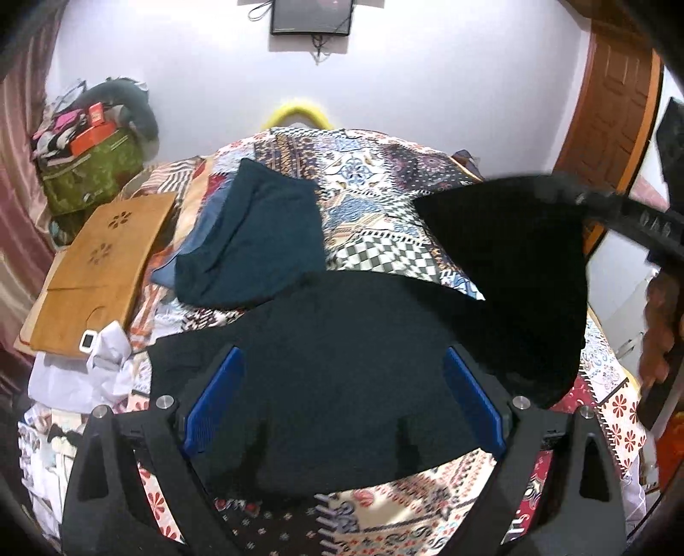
Need the farther of the surface at [187, 364] and the patterned bedspread near [376, 214] from the camera. the patterned bedspread near [376, 214]
If I'm looking through this camera, how far away is the surface at [324, 242]? about 443 millimetres
So how far away from us is the surface at [210, 229] in this picture? about 425 millimetres
